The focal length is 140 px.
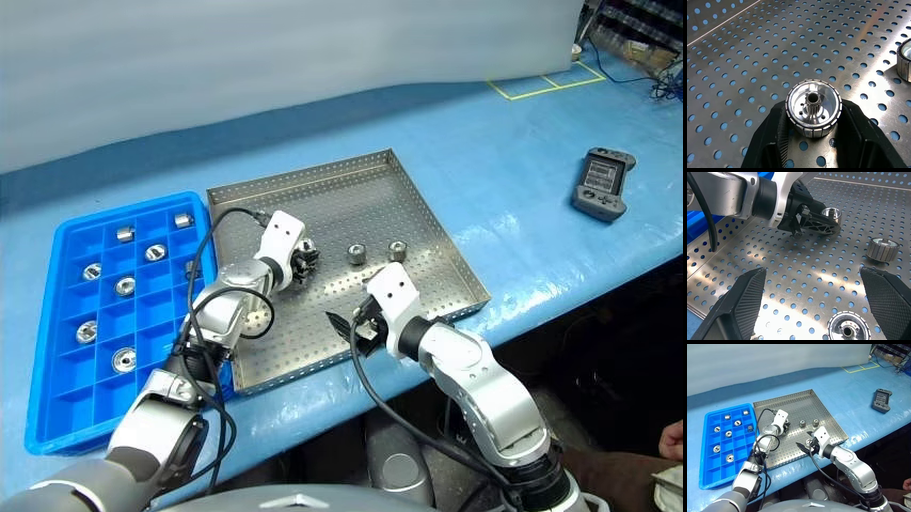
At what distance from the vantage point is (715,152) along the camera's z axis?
109mm

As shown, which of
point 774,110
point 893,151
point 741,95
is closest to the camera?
point 893,151

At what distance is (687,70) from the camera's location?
0.167 m

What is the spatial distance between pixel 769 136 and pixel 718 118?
0.273 ft

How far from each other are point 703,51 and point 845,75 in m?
0.184

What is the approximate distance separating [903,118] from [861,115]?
0.178ft

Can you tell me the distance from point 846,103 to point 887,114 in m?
0.041

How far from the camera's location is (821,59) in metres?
0.149

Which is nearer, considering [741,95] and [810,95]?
[810,95]

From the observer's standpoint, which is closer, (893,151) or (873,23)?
(893,151)

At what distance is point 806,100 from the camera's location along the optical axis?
0.090 metres

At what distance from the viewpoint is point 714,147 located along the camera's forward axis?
0.111 metres

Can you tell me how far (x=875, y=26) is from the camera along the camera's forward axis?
0.171 m

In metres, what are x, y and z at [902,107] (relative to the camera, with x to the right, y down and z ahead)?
(0.084, 0.019, 0.109)

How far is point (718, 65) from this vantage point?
6.51 inches

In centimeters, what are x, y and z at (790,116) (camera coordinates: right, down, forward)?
(-0.5, 2.1, 9.0)

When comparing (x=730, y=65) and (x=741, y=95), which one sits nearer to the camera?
(x=741, y=95)

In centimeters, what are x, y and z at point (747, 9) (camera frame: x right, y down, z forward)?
(-8.5, -12.9, 22.9)

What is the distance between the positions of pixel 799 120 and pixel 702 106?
0.107 meters

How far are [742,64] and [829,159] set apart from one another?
13.2 centimetres

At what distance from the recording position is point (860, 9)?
0.189 metres

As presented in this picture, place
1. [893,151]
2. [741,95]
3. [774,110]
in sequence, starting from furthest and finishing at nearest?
1. [741,95]
2. [774,110]
3. [893,151]

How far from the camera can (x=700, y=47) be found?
0.188m
